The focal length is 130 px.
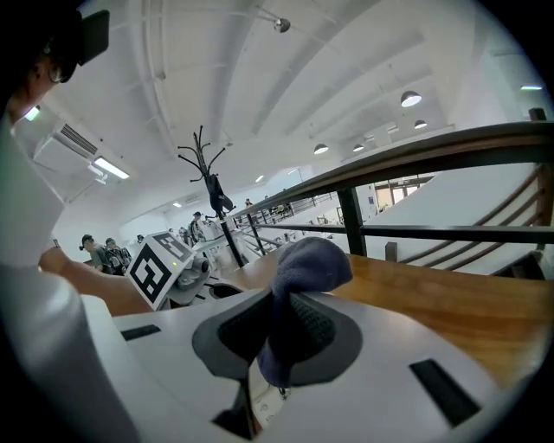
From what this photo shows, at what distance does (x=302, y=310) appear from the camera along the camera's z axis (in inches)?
3.07

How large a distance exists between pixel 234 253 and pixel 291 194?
757mm

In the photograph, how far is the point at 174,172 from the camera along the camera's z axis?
389.7cm

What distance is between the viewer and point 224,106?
2.85m

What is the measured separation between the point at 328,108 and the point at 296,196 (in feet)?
19.33

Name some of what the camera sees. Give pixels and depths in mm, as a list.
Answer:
- coat stand [212,187]: 910 mm
- dark blue cloth [303,269]: 100 mm

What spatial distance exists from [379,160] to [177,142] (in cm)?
521.9

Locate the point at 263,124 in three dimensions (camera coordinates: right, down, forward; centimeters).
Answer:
(-56.9, -395.6, 440.2)

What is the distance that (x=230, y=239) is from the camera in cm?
106.9

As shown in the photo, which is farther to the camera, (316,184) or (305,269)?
(316,184)

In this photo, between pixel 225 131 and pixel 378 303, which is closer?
pixel 378 303

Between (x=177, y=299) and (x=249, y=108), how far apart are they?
16.719ft

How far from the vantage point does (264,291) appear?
94mm

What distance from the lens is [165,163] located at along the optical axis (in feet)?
11.90

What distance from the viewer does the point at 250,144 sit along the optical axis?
191.04 inches

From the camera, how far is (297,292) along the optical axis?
9.2 cm

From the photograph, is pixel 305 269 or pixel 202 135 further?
pixel 202 135

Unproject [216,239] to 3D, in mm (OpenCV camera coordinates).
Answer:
(-1065, 259, 2148)
